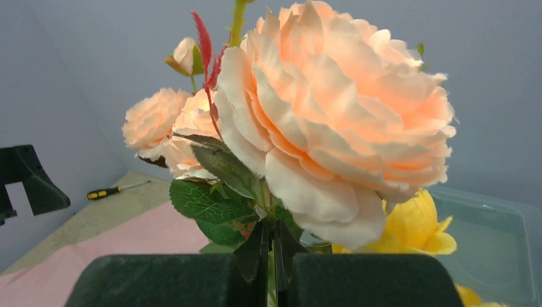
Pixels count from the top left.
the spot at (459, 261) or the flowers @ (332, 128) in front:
flowers @ (332, 128)
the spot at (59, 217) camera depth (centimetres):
84.6
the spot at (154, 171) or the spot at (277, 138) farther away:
spot at (154, 171)
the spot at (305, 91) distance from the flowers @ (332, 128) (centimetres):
1.5
